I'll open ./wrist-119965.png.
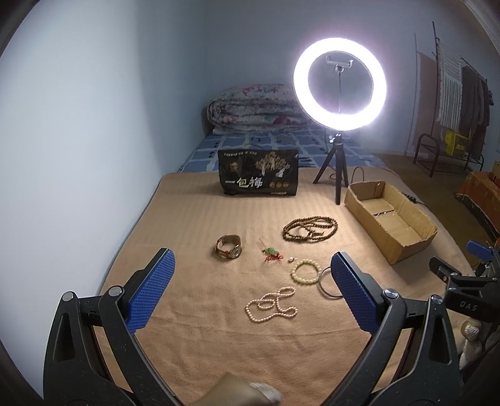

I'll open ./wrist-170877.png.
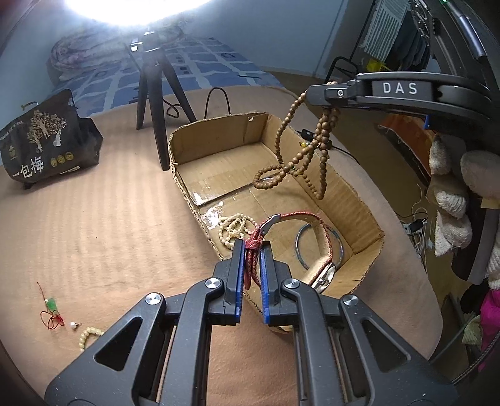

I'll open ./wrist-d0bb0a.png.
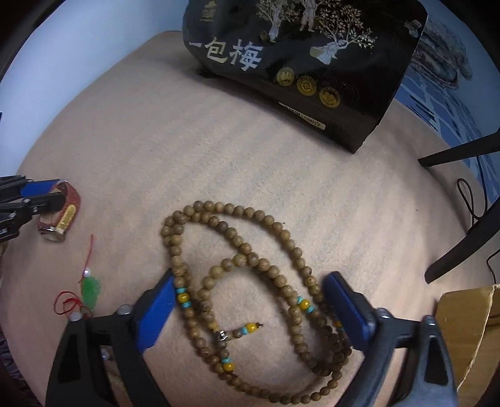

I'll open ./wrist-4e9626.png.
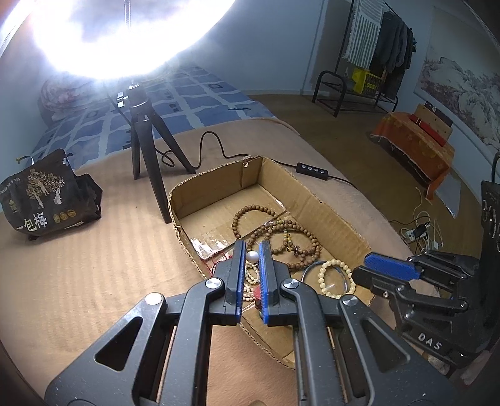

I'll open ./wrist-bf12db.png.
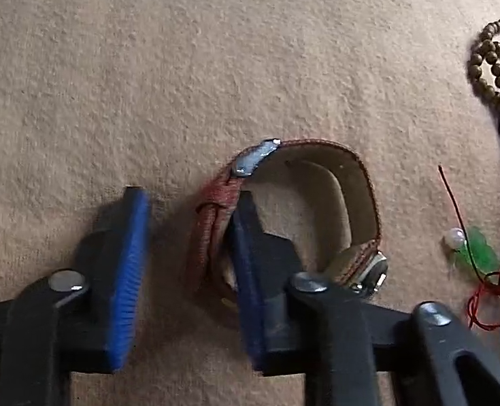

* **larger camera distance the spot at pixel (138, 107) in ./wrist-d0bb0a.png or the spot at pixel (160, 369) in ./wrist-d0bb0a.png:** The spot at pixel (138, 107) in ./wrist-d0bb0a.png
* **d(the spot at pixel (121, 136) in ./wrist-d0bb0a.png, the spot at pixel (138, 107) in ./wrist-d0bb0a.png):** 48 millimetres
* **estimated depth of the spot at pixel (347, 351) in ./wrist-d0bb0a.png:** 87 millimetres
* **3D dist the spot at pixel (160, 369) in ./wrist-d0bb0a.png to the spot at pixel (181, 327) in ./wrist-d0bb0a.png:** 37 millimetres
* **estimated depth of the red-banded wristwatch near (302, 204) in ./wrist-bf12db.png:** 139 millimetres
